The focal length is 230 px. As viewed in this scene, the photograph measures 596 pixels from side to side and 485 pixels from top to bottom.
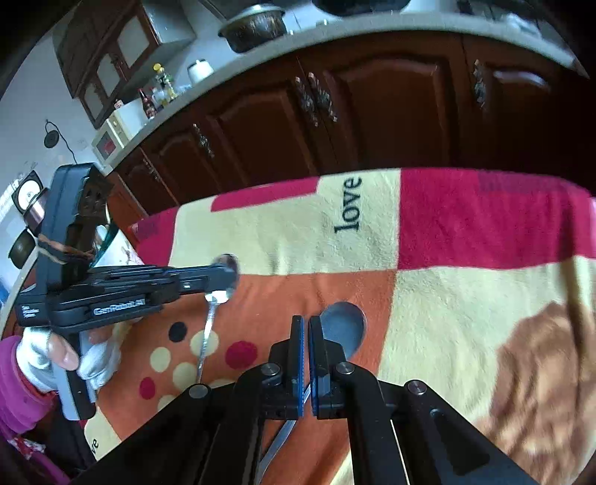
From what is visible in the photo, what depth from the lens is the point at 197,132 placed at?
0.64 m

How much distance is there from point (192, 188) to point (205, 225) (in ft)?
2.36

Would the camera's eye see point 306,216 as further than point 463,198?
Yes

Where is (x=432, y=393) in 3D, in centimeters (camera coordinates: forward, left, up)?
(6.0, -4.6, -4.4)

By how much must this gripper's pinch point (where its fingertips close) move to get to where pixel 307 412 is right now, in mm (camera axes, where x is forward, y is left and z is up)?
(10, -4, -67)

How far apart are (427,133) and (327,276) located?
503mm

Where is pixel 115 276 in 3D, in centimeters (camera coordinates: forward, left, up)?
(14.8, 15.5, -0.9)

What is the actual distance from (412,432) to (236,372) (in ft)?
0.54

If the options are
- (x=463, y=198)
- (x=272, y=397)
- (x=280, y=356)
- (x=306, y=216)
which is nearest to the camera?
(x=272, y=397)

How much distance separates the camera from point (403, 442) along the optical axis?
2.06 inches

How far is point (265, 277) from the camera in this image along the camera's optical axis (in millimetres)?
242

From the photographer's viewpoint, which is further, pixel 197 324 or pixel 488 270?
pixel 197 324

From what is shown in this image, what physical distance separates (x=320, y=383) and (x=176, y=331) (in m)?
0.23

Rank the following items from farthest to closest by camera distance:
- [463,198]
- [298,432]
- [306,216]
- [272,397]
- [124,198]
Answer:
[124,198] > [306,216] > [463,198] > [298,432] > [272,397]

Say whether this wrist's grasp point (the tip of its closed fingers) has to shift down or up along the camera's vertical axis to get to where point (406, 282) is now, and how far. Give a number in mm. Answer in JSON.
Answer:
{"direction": "up", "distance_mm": 22}

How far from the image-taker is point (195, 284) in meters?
0.16

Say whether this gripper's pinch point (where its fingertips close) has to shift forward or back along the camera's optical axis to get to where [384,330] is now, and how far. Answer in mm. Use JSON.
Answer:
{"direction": "forward", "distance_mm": 32}

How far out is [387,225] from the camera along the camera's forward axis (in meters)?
0.19

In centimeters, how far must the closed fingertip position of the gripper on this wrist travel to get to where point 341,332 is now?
5.5

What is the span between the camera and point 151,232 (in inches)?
15.44

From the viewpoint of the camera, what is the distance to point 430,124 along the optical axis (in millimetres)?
420

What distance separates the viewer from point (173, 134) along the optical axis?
26.26 inches

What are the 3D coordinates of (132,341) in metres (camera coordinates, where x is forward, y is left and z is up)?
(0.255, 0.243, -0.111)

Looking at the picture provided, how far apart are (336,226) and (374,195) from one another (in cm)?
4.7

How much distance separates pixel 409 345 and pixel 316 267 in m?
0.11

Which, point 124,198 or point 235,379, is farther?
point 124,198

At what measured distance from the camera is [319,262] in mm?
221
